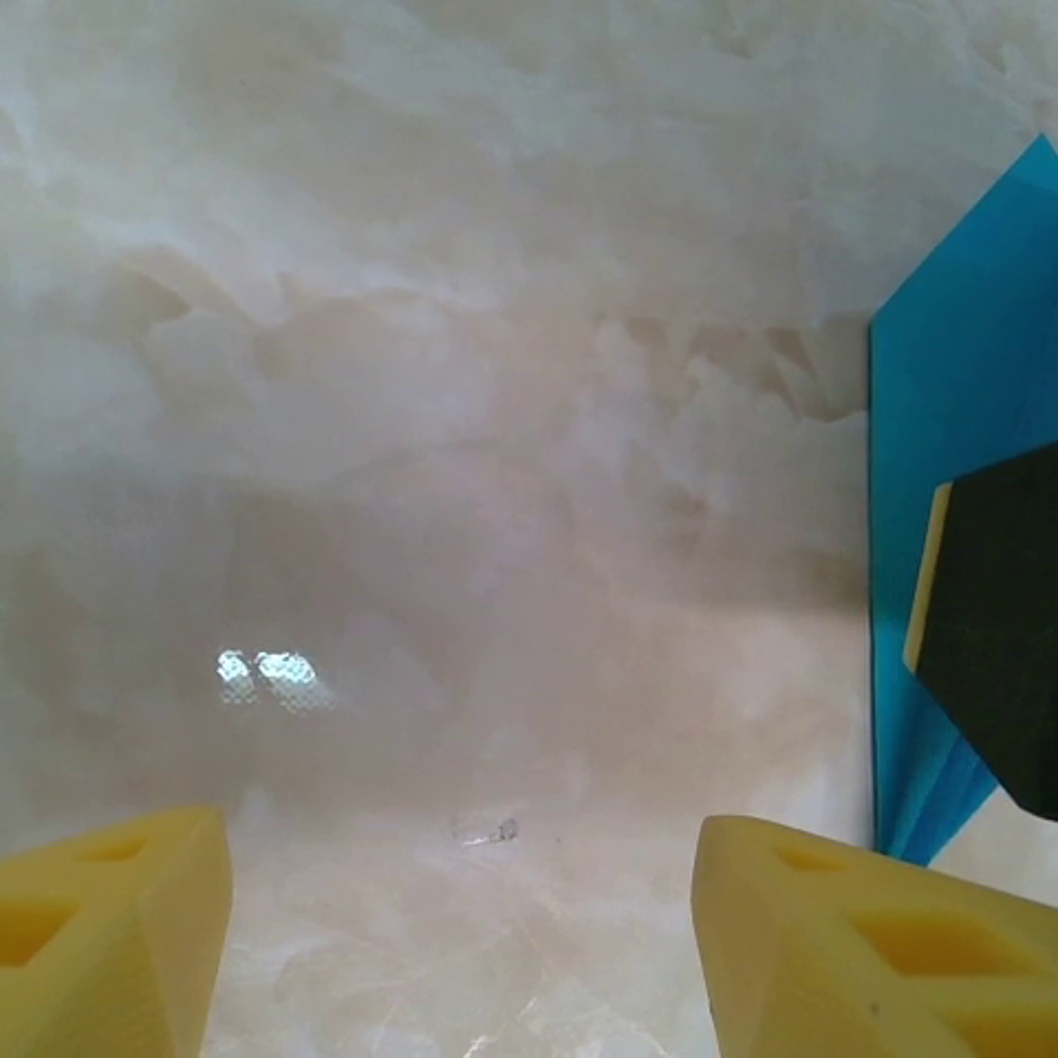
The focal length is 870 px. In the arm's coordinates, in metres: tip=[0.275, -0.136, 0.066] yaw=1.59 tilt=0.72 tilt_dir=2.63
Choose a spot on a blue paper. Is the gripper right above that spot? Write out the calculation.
Blue paper: pixel (1028, 336)
Where the gripper would land: (327, 786)
Error right in the picture: about 0.177 m
Error up in the picture: about 0.104 m
Picture right, in the arm's axes = (cos(yaw), sin(yaw)) = (cos(1.59), sin(1.59)) = (-0.019, 1.000)
Picture up, in the arm's axes = (-sin(yaw), cos(yaw)) = (-1.000, -0.019)
Move = error right * picture right + error up * picture up = 0.177 * (-0.019, 1.000) + 0.104 * (-1.000, -0.019) = (-0.107, 0.175) m
Goal = tip + move = (0.275, -0.136) + (-0.107, 0.175) = (0.168, 0.039) m
Distance to move = sqrt((-0.107)^2 + 0.175^2) = 0.205 m
Lined up (within 0.02 m)? 0.205 >= 0.02, so no
